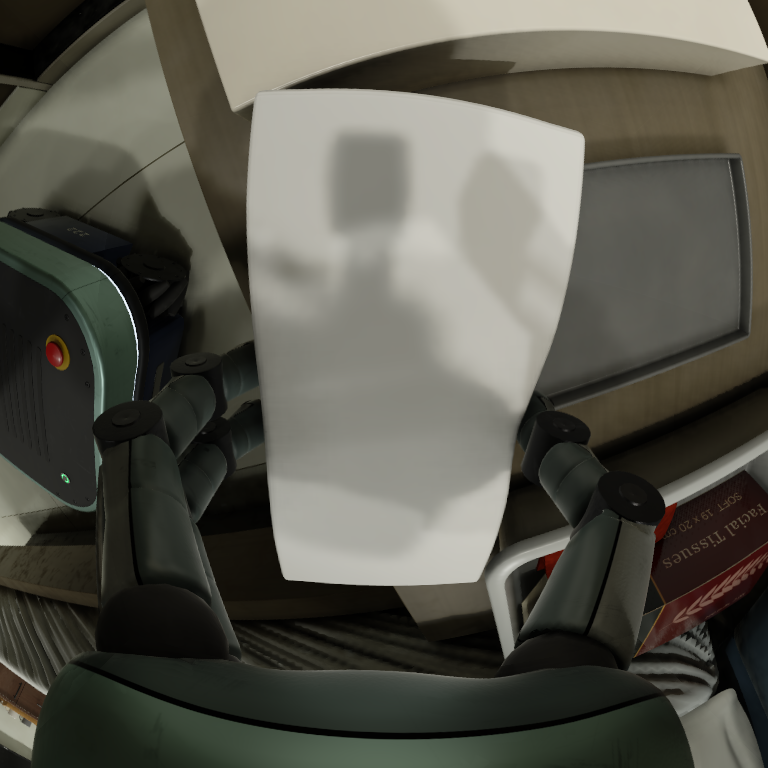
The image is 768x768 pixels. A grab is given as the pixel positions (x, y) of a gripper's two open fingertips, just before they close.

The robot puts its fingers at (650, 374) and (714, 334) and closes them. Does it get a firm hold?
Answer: No

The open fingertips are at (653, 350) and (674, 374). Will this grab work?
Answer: No

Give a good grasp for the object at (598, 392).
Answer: [[664, 341], [664, 382]]

